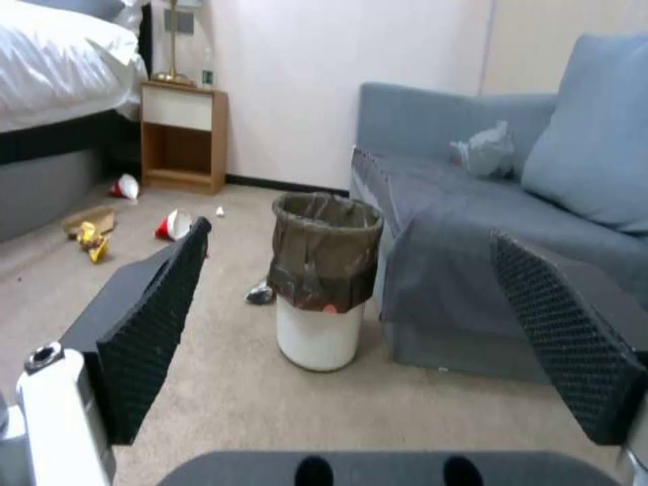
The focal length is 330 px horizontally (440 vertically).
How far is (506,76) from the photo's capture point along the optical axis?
169.4 cm

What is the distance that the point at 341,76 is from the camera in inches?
75.96

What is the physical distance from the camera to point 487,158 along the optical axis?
1236mm

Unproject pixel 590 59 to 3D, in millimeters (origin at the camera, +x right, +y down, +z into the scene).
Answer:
(835, -436, 1021)

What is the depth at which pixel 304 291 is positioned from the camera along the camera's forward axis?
2.094 ft

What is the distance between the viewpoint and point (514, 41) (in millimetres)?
1660

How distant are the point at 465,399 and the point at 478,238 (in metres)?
0.255

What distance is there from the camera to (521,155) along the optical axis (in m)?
1.301

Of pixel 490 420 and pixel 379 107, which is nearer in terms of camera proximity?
pixel 490 420

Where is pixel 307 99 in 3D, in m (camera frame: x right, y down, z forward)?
(-0.106, -0.644, 1.951)

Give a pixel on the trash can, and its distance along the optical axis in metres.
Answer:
(322, 280), 0.640 metres

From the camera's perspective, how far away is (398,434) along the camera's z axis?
58.6 cm

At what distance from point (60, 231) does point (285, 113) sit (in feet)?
3.975

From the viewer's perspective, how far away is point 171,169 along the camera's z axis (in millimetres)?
1884

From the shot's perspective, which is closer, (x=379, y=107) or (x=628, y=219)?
(x=628, y=219)

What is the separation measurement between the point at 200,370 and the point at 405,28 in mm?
1816

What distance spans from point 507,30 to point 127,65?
6.149 feet

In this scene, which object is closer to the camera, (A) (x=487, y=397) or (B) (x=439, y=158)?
(A) (x=487, y=397)
